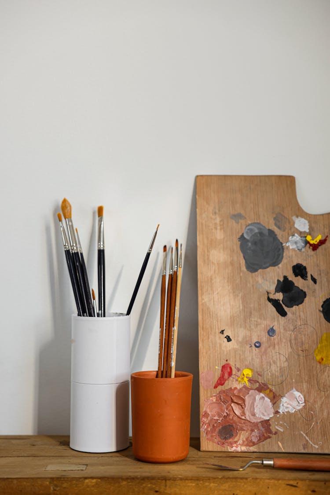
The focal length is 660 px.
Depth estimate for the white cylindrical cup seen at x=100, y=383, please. 672 millimetres
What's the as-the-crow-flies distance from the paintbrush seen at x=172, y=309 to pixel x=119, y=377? 90 millimetres
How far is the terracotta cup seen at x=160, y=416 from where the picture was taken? 644 millimetres
